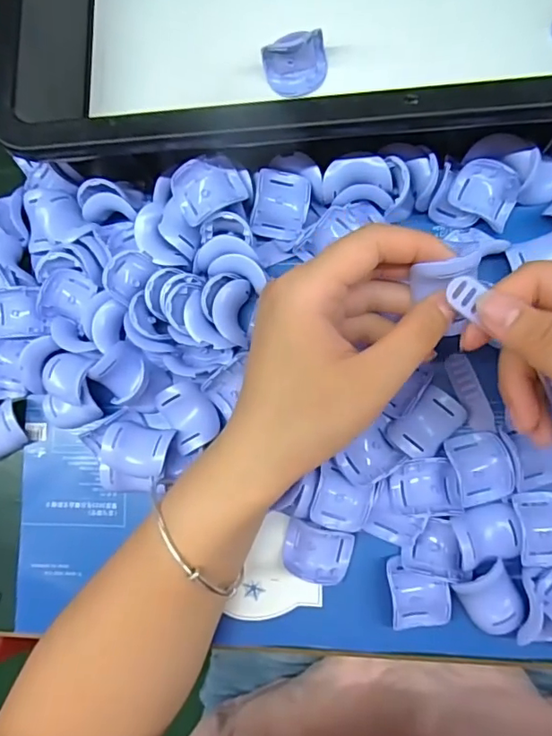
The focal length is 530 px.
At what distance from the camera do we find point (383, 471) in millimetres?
285

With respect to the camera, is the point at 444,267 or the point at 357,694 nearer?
the point at 444,267

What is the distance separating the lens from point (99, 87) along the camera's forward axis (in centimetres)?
34.5

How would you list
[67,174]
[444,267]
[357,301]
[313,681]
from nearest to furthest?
1. [444,267]
2. [357,301]
3. [67,174]
4. [313,681]

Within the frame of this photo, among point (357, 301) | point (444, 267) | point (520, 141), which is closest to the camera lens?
point (444, 267)

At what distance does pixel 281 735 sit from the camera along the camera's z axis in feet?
1.16

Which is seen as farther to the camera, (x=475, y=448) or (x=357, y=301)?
(x=475, y=448)

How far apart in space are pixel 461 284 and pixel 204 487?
0.468ft

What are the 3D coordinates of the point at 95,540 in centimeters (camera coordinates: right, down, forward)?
(-11.1, 10.6, 32.7)

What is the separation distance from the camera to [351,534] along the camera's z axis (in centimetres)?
29.4

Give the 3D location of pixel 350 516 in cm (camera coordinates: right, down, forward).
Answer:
(4.1, 8.1, 28.9)

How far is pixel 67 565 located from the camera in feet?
1.07

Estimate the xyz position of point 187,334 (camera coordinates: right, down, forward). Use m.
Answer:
(-0.049, -0.019, 0.294)

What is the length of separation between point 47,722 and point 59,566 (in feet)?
0.30

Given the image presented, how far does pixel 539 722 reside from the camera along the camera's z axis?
1.152ft

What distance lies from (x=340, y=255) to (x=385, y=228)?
0.02 m

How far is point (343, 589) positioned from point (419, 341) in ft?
0.53

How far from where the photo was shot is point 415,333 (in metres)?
0.22

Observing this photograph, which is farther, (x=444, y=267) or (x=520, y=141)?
(x=520, y=141)

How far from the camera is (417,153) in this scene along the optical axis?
0.29 metres

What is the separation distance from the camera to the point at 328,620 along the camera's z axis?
30.5 cm

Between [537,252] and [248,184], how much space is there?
0.16 metres

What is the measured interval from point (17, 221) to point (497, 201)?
290mm
